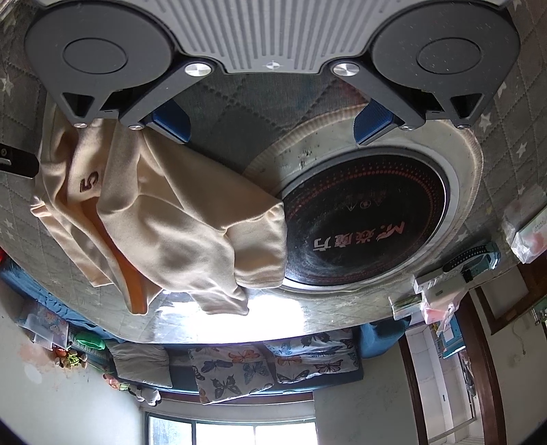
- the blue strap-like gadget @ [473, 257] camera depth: 322 millimeters
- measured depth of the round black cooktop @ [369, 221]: 266 millimeters
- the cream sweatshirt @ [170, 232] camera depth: 211 millimeters
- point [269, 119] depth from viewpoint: 175 millimeters
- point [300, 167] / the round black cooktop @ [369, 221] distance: 113 millimeters
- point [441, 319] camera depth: 398 millimeters
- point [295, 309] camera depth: 409 millimeters
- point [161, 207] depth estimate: 195 millimeters
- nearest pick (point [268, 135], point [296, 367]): point [268, 135]
